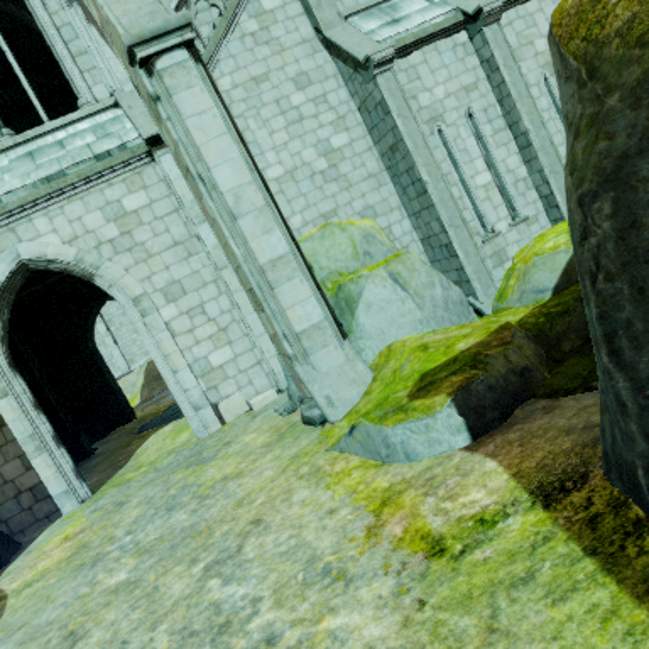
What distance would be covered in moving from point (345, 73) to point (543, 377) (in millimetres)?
10255

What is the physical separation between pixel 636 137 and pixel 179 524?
6268 mm

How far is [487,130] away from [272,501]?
11.3m

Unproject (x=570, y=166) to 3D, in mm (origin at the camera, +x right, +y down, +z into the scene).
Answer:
(1383, -886, 3056)

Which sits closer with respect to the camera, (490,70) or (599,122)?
(599,122)

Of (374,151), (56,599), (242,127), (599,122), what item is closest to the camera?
(599,122)

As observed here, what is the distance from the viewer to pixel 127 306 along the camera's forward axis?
1117 cm

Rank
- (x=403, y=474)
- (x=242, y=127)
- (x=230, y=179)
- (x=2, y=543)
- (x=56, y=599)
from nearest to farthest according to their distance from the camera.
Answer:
(x=403, y=474) → (x=56, y=599) → (x=230, y=179) → (x=2, y=543) → (x=242, y=127)

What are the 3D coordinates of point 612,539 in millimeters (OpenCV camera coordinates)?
(1589, 1189, 2958)

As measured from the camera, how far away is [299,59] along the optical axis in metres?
13.5

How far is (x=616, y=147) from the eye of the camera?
2.69m

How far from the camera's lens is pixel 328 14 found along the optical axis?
523 inches

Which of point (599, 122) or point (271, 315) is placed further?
point (271, 315)

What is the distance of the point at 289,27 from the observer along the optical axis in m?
13.5

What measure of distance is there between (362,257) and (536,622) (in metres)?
7.34

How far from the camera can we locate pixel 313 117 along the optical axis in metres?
13.6

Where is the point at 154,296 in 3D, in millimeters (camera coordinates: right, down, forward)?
(-3522, -573, 11241)

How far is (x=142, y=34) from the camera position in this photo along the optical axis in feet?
23.1

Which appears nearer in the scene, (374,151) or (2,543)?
(2,543)

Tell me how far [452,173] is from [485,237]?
5.90 feet

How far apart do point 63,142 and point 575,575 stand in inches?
462

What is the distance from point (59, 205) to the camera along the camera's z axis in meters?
10.8

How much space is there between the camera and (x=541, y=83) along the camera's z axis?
1408 centimetres
